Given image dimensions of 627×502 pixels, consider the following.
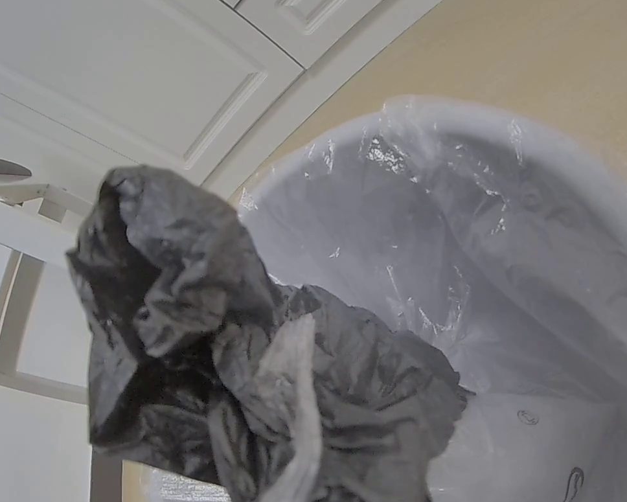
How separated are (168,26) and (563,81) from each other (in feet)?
2.03

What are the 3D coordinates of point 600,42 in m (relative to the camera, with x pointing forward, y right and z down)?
(0.282, 0.335, -0.254)

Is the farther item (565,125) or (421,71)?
(421,71)

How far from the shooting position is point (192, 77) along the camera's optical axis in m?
0.60

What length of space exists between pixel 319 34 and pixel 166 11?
0.28 meters

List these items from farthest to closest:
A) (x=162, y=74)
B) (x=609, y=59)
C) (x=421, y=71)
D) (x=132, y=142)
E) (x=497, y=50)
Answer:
1. (x=132, y=142)
2. (x=162, y=74)
3. (x=421, y=71)
4. (x=497, y=50)
5. (x=609, y=59)

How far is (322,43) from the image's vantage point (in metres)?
0.59

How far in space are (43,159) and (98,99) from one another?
222 millimetres

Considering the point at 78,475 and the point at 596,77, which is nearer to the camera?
the point at 596,77

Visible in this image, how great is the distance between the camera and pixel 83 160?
0.69 meters

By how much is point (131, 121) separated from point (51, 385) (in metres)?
0.79

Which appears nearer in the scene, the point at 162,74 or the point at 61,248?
the point at 61,248

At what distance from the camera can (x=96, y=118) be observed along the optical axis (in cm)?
62.0

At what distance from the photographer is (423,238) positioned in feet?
0.51

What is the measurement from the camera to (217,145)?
738 mm

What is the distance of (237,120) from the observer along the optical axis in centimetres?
69.6

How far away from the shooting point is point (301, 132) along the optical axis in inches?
28.30

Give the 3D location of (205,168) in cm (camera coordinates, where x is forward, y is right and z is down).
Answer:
(78.0, -26.0, -19.9)

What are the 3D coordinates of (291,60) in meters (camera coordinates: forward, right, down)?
(0.611, -0.044, -0.372)

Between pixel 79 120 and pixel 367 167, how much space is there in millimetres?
749

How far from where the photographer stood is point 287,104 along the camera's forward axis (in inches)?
27.33

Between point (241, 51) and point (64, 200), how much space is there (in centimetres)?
40.8

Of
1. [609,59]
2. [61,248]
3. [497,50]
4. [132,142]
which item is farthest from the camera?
[132,142]
